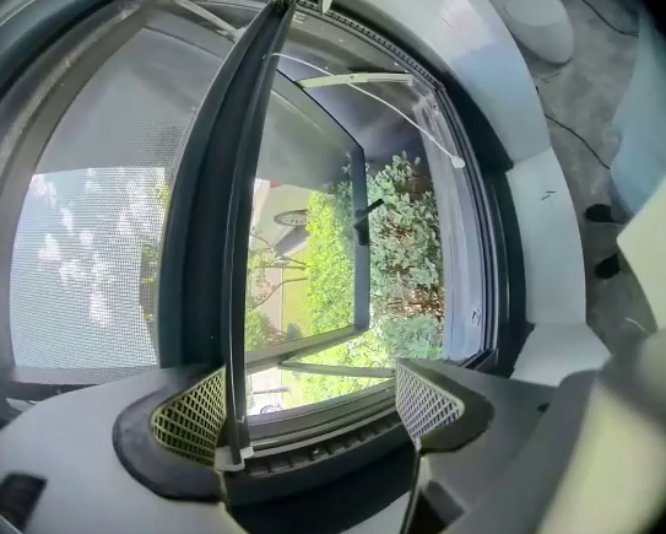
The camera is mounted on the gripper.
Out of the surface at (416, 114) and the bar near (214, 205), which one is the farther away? It would be the surface at (416, 114).
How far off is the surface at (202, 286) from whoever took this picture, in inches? Depth: 4.1 inches.
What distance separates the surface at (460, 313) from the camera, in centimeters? Roughly 35.9 centimeters from the viewpoint.
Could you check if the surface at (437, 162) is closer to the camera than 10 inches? No.
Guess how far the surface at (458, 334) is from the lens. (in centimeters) That's 35.7 centimeters.
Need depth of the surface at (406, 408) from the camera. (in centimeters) Depth: 9.1 centimeters.
